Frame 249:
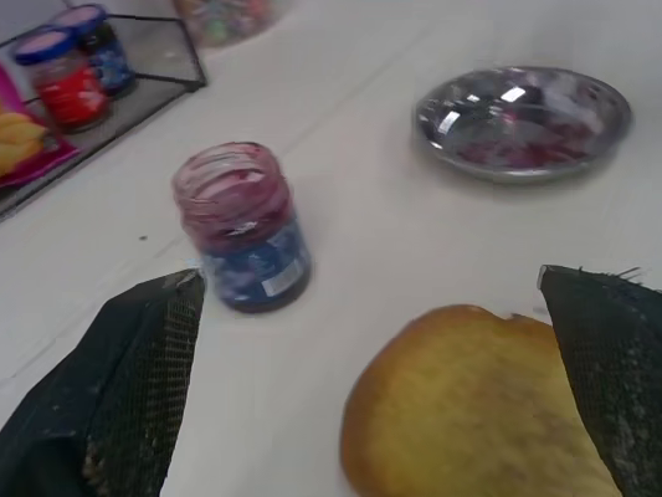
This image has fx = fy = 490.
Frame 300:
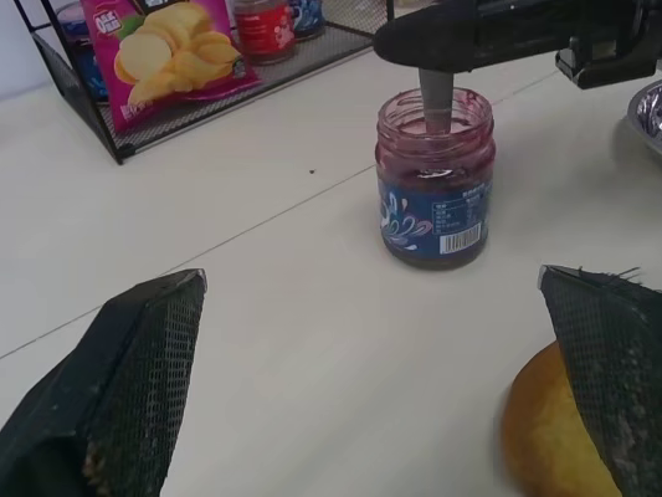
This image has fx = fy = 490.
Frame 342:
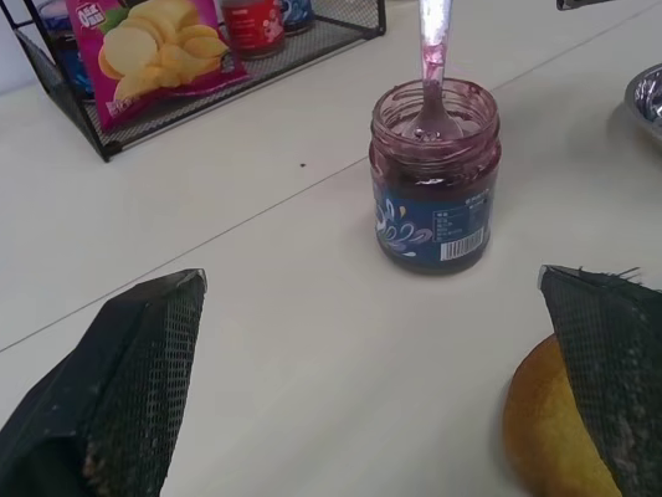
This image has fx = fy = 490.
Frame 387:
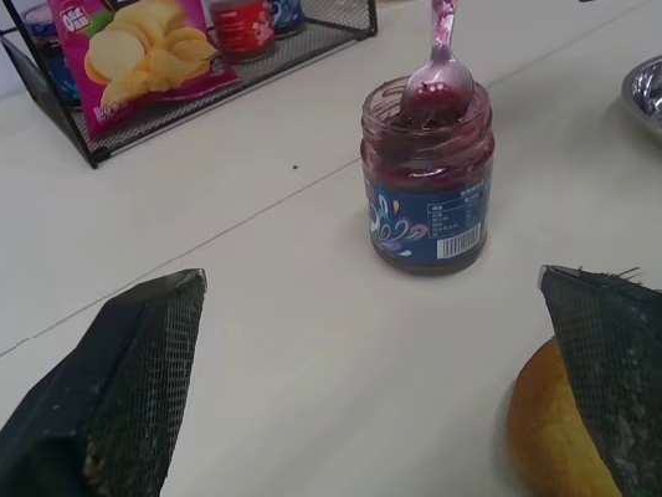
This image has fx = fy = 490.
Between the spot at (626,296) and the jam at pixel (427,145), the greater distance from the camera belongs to the jam at pixel (427,145).
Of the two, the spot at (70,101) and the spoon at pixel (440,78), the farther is the spot at (70,101).
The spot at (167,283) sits 8.4 cm from the camera.
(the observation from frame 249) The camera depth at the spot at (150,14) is 57.2 cm.
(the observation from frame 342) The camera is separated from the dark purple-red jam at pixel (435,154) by 20.9 cm.
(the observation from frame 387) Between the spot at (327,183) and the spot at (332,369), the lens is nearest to the spot at (332,369).
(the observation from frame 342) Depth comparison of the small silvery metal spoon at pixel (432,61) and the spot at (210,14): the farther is the spot at (210,14).
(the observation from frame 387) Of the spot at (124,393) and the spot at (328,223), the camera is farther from the spot at (328,223).
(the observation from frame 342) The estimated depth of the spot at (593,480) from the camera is 15.3 cm.
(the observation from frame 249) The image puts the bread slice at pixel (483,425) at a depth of 18.8 cm.
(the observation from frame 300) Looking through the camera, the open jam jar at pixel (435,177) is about 22.1 cm away.
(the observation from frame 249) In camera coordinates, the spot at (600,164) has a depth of 31.6 cm.
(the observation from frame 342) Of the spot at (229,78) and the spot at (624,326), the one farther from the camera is the spot at (229,78).
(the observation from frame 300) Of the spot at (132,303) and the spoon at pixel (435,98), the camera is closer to the spot at (132,303).
